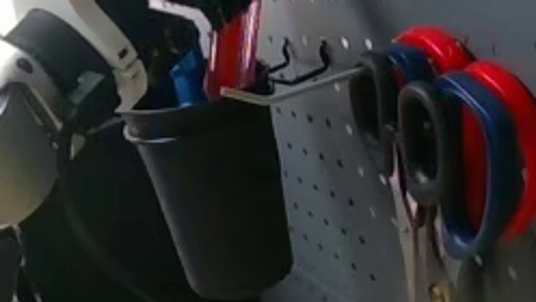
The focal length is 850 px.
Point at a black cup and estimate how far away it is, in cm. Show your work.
Pixel: (210, 154)
Endpoints: (163, 208), (283, 191)
Apparent size = sqrt((283 - 163)^2 + (208 - 191)^2) = 121 px
Real size ≈ 6.1 cm
Distance = focal length * real size / apparent size = 850 * 6.1 / 121 = 42.9 cm
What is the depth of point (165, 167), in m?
0.416
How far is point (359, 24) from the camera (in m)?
0.380
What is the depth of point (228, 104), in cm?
40.5
